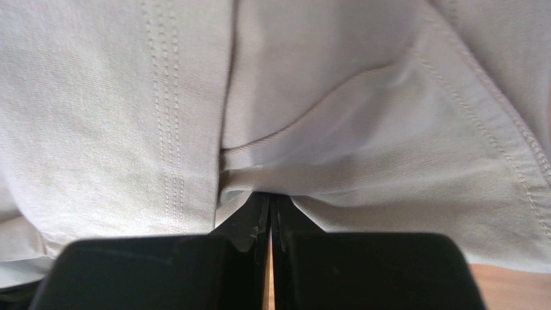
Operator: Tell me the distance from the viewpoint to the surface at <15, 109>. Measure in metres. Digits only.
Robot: 0.115
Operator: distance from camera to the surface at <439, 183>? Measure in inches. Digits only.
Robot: 4.9
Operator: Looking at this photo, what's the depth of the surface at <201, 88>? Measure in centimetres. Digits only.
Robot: 10.1
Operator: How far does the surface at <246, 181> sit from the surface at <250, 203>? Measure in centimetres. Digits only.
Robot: 1.7
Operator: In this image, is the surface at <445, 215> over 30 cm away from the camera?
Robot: no
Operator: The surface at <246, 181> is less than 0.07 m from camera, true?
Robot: no
